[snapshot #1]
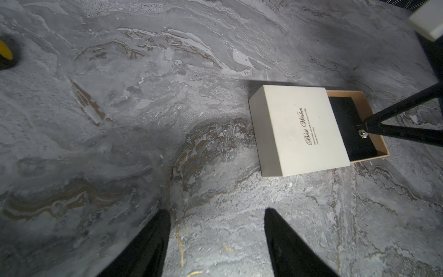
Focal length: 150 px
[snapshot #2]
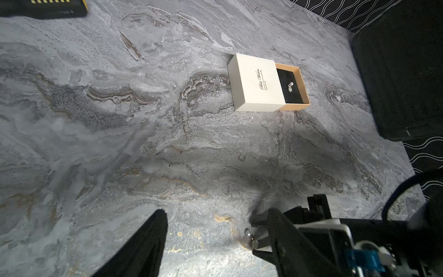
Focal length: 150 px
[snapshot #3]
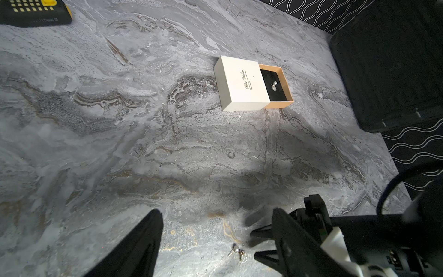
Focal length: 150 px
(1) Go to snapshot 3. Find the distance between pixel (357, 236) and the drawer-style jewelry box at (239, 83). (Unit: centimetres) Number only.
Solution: 25.1
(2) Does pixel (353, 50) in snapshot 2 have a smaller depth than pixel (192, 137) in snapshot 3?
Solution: No.
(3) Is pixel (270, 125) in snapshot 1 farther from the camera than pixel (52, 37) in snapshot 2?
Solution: No.
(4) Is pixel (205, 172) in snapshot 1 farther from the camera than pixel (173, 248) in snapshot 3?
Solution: No.
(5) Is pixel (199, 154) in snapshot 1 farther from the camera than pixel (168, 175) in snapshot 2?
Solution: No.
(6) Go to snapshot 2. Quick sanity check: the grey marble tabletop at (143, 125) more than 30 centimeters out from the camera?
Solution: No.
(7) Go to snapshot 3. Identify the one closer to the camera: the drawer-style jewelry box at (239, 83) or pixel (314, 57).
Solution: drawer-style jewelry box at (239, 83)
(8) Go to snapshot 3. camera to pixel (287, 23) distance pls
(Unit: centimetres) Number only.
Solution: 52.7
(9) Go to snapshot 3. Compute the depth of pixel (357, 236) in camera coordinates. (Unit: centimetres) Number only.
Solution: 16.8
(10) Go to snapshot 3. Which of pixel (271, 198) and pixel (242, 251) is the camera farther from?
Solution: pixel (271, 198)
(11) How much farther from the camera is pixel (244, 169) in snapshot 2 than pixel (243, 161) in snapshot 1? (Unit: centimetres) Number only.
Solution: 8.5
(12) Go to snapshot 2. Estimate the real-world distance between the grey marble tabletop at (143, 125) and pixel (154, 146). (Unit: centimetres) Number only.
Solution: 3.3
